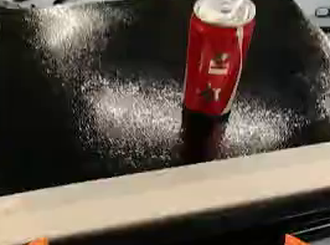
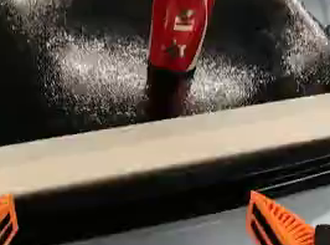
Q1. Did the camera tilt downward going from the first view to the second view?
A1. yes

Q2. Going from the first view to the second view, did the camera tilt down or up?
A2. down

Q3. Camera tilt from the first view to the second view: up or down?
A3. down

